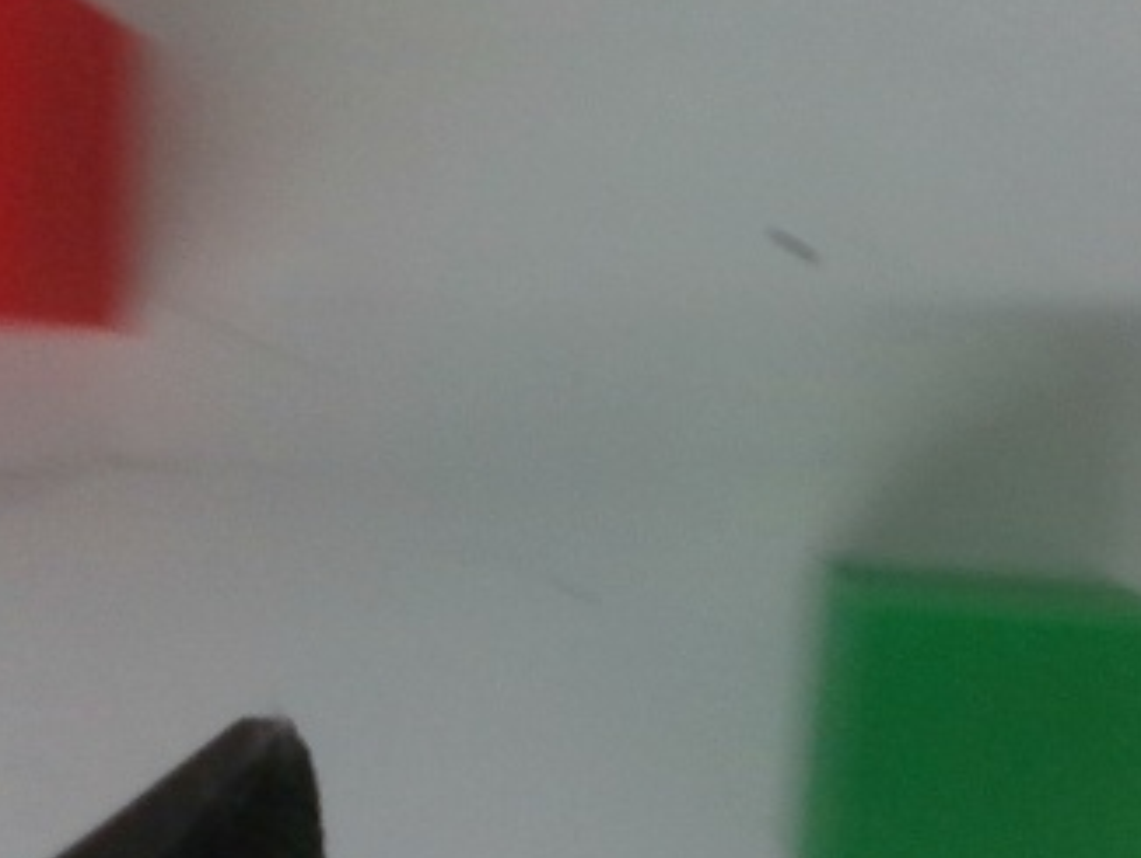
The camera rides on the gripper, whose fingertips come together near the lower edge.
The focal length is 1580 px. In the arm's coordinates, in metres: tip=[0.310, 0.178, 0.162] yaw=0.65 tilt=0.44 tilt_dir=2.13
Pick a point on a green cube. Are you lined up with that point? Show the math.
Green cube: at (1006, 681)
Going straight down, the gripper lands at: (716, 696)
Offset right in the image ≈ 0.038 m
Offset up in the image ≈ 0.006 m
Image right, in the arm's axes = (cos(yaw), sin(yaw)) = (cos(0.65), sin(0.65)) = (0.796, 0.605)
Image up, in the arm's axes = (-sin(yaw), cos(yaw)) = (-0.605, 0.796)
Move = offset right · image right + offset up · image up = 0.038 · (0.796, 0.605) + 0.006 · (-0.605, 0.796) = (0.027, 0.028) m
Target = tip + move = (0.310, 0.178) + (0.027, 0.028) = (0.337, 0.206) m
Length of the move = √(0.027² + 0.028²) = 0.039 m
Lined up (within 0.02 m)? 0.039 ≥ 0.02, so no
